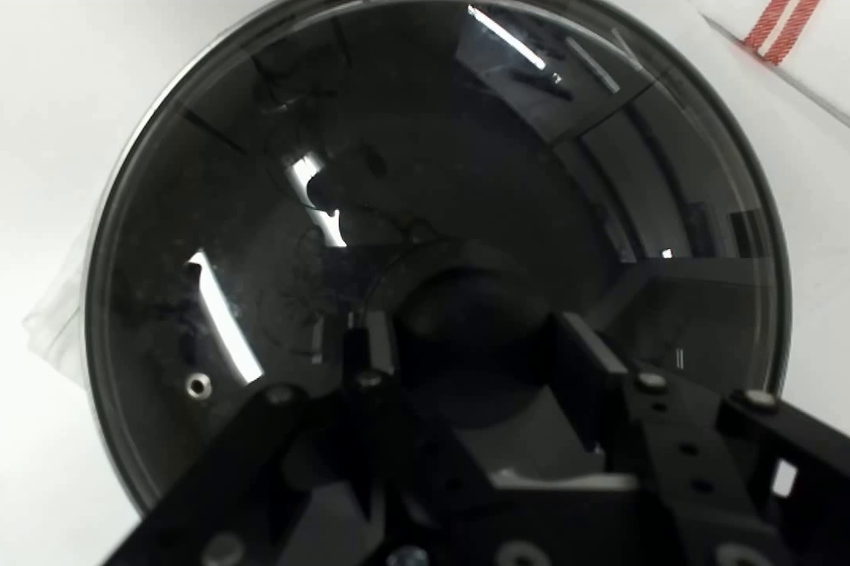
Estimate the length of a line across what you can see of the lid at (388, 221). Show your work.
Actual size ≈ 23.3 cm
Endpoints: (88, 279), (753, 153)
Size in pixels = √((753 - 88)² + (279 - 153)²) = 677 px
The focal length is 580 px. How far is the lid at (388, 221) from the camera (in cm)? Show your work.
Depth = focal length · actual size / size in pixels = 580 · 23.3 / 677 = 20.0 cm
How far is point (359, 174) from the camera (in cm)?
21.3
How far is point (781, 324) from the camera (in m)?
0.207
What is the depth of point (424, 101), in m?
0.213
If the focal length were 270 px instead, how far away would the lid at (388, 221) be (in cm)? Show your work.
Depth = focal length · actual size / size in pixels = 270 · 23.3 / 677 = 9.3 cm
